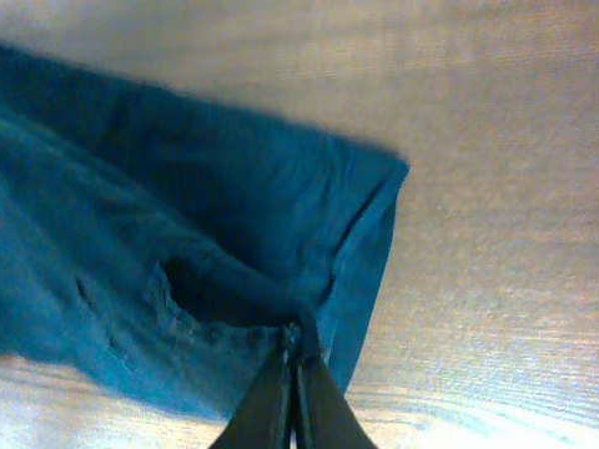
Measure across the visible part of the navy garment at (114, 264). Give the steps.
Real span ≈ 25.9 cm
Endpoints: (85, 372), (164, 89)
Span in the image = √((164 − 85)² + (372 − 89)²) = 294 px
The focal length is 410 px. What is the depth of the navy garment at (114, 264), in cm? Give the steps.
Distance from the camera = focal length × real span ÷ span in the image = 410 × 25.9 ÷ 294 = 36.1 cm
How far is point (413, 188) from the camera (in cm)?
31.6
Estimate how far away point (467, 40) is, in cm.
32.9
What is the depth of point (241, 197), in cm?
33.6
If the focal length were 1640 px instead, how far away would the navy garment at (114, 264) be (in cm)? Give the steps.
Distance from the camera = focal length × real span ÷ span in the image = 1640 × 25.9 ÷ 294 = 144.5 cm
